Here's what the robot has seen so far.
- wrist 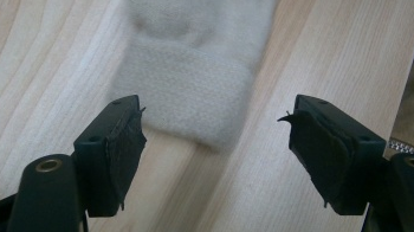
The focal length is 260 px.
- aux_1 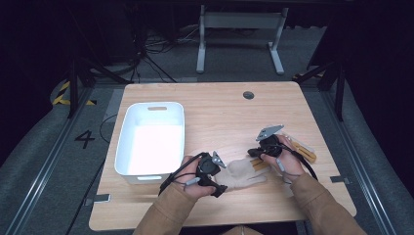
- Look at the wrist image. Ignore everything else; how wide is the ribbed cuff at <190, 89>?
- about 5.0 centimetres
